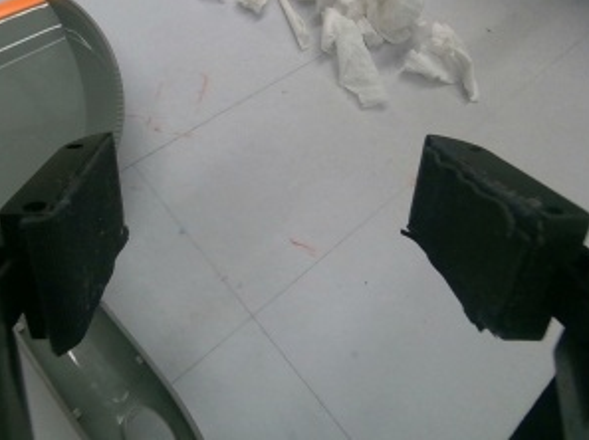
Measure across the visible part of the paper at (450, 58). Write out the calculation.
Real size ≈ 2.9 cm
Endpoints: (441, 80), (459, 38)
Size in the image = √((459 − 441)² + (80 − 38)²) = 46 px
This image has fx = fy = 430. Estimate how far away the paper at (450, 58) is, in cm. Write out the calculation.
Depth = focal length × real size / size in the image = 430 × 2.9 / 46 = 27.1 cm
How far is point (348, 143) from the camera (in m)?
0.233
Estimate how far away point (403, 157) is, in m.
0.234
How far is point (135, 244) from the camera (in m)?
0.190
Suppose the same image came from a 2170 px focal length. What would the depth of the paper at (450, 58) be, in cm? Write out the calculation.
Depth = focal length × real size / size in the image = 2170 × 2.9 / 46 = 136.8 cm
